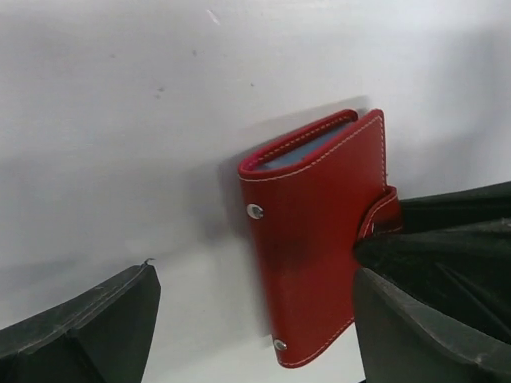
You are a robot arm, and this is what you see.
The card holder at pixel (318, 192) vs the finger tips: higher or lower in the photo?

higher

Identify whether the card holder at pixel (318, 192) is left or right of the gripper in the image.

right

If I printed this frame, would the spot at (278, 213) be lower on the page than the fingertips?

no

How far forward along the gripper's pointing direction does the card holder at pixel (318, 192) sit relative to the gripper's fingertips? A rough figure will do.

about 0.04 m

